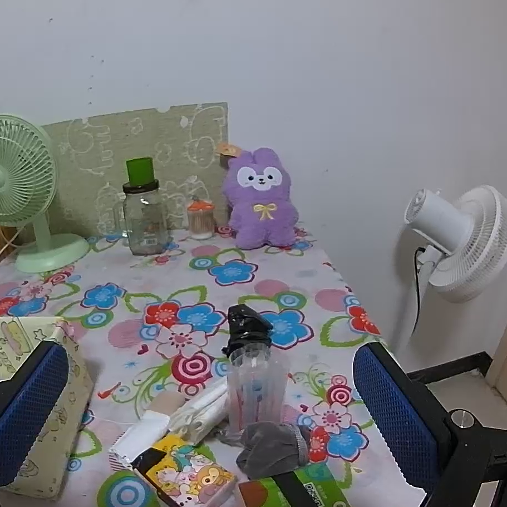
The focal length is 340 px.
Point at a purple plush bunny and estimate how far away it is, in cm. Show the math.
Location: (257, 183)
Opposite edges: (230, 205), (289, 194)
Apparent size = √((289 − 230)² + (205 − 194)²) = 60 px
Real size ≈ 12.0 cm
Depth = focal length × real size / apparent size = 340 × 12.0 / 60 = 68.0 cm
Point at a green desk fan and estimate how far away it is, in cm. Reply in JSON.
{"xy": [7, 175], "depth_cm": 52.1}
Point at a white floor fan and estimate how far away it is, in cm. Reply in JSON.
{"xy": [471, 235], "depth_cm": 59.9}
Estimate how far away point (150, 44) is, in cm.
64.9
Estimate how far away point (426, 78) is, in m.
0.67
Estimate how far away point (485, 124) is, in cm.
70.3
